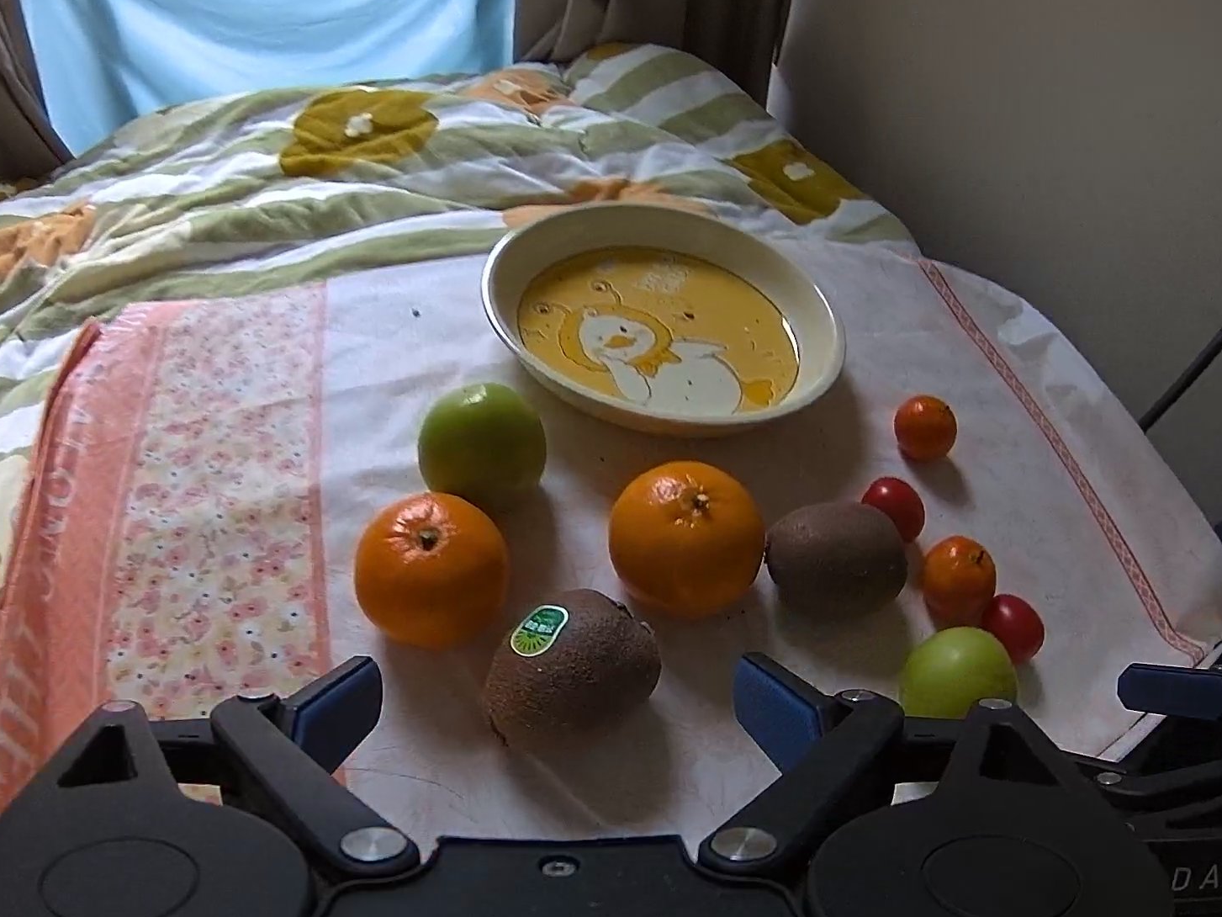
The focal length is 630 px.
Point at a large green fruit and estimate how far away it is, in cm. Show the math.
Location: (482, 441)
Edge pixels: (424, 419), (543, 468)
Size in the image = √((543 − 424)² + (468 − 419)²) = 129 px
Real size ≈ 5.2 cm
Distance = focal length × real size ÷ size in the image = 630 × 5.2 ÷ 129 = 25.4 cm
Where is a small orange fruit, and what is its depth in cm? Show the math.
Location: (431, 562)
Edge pixels: (355, 551), (506, 588)
Size in the image = √((506 − 355)² + (588 − 551)²) = 155 px
Real size ≈ 5.5 cm
Distance = focal length × real size ÷ size in the image = 630 × 5.5 ÷ 155 = 22.4 cm
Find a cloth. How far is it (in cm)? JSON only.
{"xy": [220, 452], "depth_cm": 28.1}
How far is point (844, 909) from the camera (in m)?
0.048
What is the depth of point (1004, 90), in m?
0.614
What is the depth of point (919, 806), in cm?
6.2
